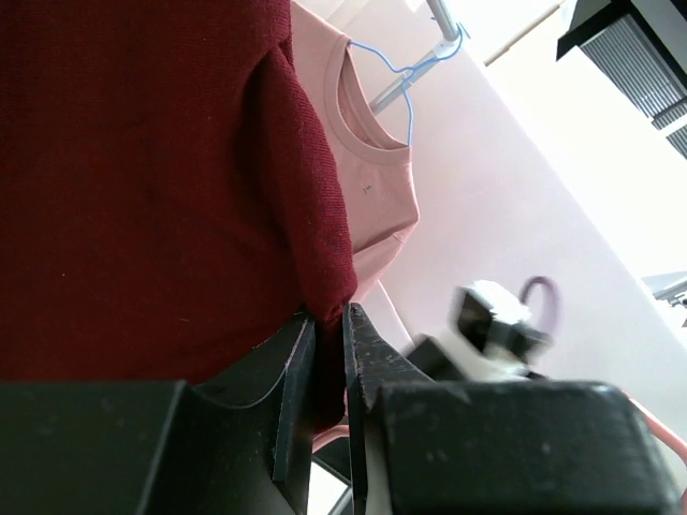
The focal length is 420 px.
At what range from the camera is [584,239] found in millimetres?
702

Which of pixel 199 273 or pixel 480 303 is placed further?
pixel 480 303

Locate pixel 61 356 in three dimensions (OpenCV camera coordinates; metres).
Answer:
(-0.101, 0.033, 0.147)

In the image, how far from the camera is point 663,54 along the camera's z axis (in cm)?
307.7

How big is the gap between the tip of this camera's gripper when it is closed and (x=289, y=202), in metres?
0.04

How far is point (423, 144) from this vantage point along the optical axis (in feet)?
2.60

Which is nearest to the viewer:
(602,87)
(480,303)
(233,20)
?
(233,20)

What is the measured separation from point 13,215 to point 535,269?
0.74 meters

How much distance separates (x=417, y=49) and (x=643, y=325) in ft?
2.03

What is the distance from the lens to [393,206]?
64.6 centimetres

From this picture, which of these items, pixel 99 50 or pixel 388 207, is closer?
pixel 99 50

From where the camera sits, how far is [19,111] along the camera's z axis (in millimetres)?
132

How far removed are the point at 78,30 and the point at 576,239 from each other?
0.75 meters

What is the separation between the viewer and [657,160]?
1658 mm

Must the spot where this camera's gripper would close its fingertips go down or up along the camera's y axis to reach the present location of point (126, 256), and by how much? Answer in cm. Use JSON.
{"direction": "up", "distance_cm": 1.8}

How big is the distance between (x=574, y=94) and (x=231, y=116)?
203.2 cm

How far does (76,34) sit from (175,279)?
80 millimetres

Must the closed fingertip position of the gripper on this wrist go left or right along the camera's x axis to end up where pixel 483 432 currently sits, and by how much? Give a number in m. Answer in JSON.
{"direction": "right", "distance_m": 0.016}

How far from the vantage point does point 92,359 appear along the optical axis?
148mm

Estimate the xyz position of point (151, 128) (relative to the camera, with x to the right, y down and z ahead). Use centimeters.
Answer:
(-6.1, -4.2, 13.1)

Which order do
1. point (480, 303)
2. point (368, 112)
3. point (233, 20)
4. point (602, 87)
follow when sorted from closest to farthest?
point (233, 20), point (480, 303), point (368, 112), point (602, 87)

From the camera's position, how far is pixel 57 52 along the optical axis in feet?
0.42

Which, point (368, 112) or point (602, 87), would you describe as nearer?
point (368, 112)

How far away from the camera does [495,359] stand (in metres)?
0.29

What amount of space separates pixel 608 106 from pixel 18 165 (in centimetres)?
207.1

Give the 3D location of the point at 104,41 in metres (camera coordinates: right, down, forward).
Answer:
(-0.073, -0.068, 0.126)

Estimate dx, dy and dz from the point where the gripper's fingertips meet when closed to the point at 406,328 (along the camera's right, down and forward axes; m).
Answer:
(0.125, 0.114, 0.688)
